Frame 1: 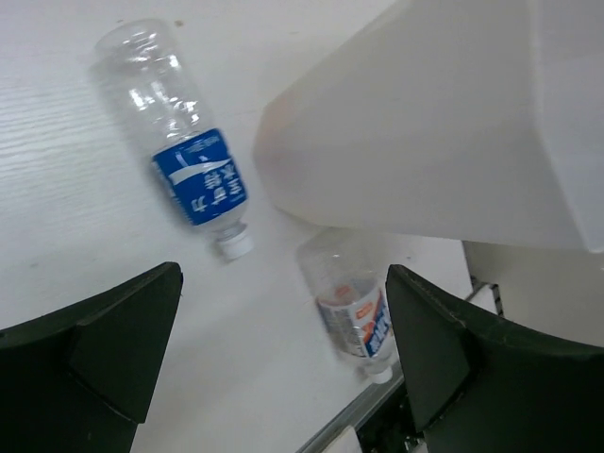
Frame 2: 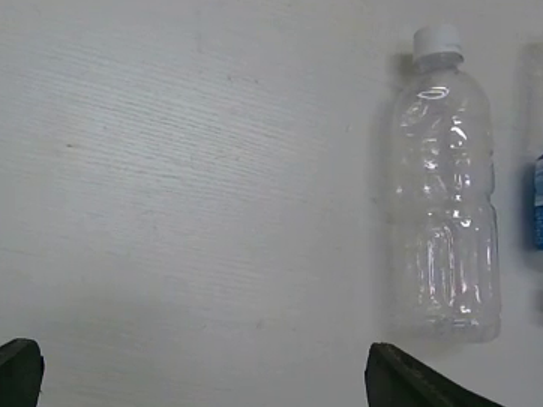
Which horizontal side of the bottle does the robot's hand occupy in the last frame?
left
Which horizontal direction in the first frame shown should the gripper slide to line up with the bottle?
left
